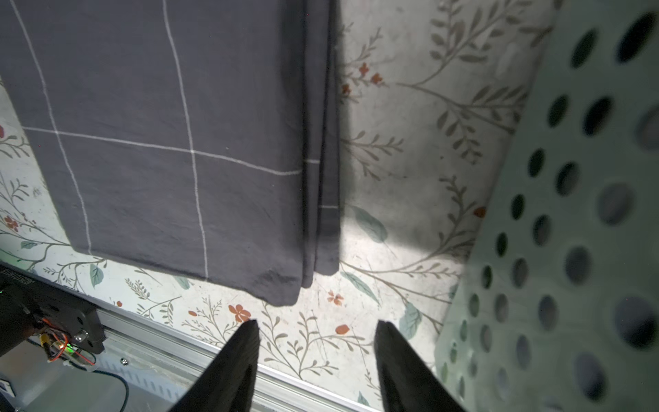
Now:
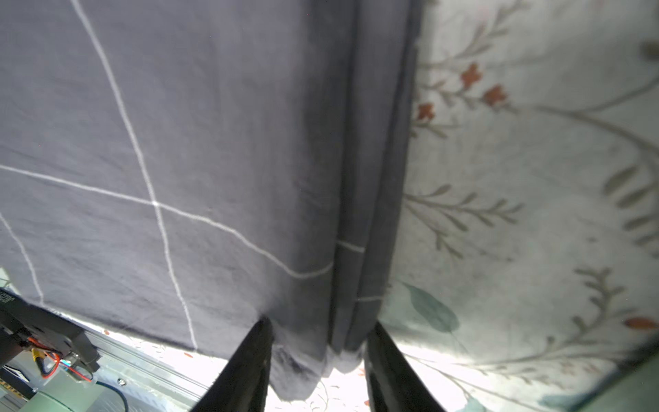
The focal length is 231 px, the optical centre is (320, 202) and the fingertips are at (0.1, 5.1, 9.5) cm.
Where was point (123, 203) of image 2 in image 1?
[170, 154]
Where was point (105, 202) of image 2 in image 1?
[158, 155]
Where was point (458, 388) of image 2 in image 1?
[397, 295]
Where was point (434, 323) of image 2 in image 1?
[372, 236]
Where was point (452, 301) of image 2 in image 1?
[380, 214]
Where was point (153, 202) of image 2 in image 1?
[191, 150]
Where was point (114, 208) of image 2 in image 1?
[163, 159]
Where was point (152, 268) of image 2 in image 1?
[183, 204]
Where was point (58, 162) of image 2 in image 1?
[131, 128]
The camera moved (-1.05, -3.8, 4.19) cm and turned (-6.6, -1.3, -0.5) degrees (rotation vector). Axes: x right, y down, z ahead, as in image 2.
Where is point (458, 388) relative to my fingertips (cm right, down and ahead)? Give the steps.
Match in image 1: (397, 295)
Lens distortion: small
Corrected for the turn = (397, 295) rotated by (6.6, 1.3, 0.5) degrees = (399, 267)
Parallax in y = 267 − 388 = -121 px
Pixels from centre = 267 − 202 = 65 px
Depth = (focal length × move down − pixels from centre × move ahead) ÷ parallax = (231 × (-3.8) − 65 × 4.19) ÷ (-121) = (-877.8 − 272.35) ÷ (-121) = -1150.15 ÷ (-121) = 9.5 cm
Right of the camera ≈ 5.7 cm
Down from the camera ≈ 7.2 cm
From the fingertips = (right, down, depth) − fingertips = (5.7, 7.2, 9.5) − (0.1, 5.1, 9.5) = (5.6, 2.1, 0.0) cm
Between the fingers? no
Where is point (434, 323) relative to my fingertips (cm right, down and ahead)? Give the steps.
Match in image 1: (372, 236)
Lens distortion: small
Corrected for the turn = (372, 236) rotated by (6.6, 1.3, 0.5) degrees = (377, 210)
Parallax in y = 210 − 323 = -113 px
Pixels from centre = 210 − 202 = 8 px
Depth = (focal length × move down − pixels from centre × move ahead) ÷ parallax = (231 × (-3.8) − 8 × 4.19) ÷ (-113) = (-877.8 − 33.52) ÷ (-113) = -911.32 ÷ (-113) = 8.1 cm
Right of the camera ≈ 4.0 cm
Down from the camera ≈ 3.9 cm
From the fingertips = (right, down, depth) − fingertips = (4.0, 3.9, 8.1) − (0.1, 5.1, 9.5) = (3.9, -1.2, -1.4) cm
Between the fingers? maybe
